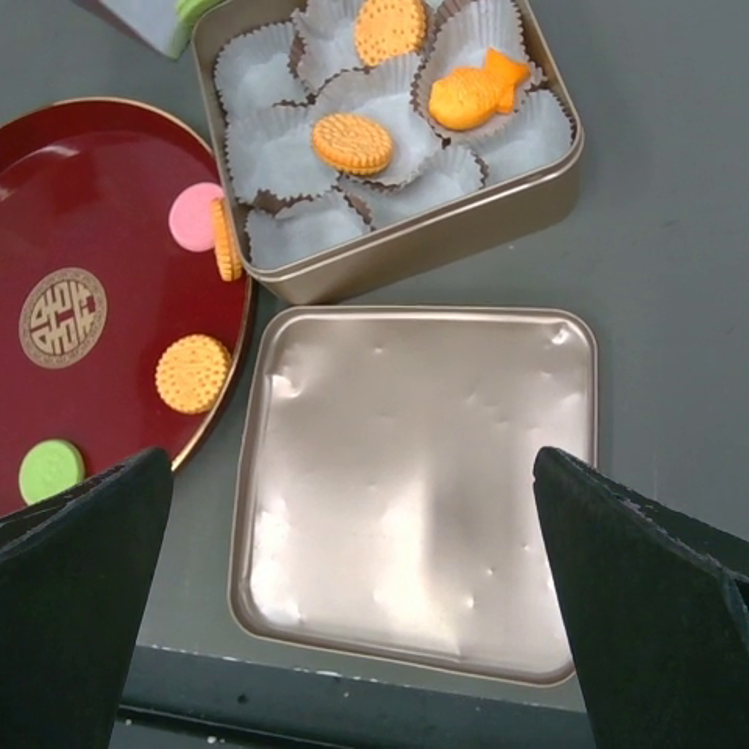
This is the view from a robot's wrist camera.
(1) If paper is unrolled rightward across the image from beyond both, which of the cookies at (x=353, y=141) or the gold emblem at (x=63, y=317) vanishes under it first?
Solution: the gold emblem
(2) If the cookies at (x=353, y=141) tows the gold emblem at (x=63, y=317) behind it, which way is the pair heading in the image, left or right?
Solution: right
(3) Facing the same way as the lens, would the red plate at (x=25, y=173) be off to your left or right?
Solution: left
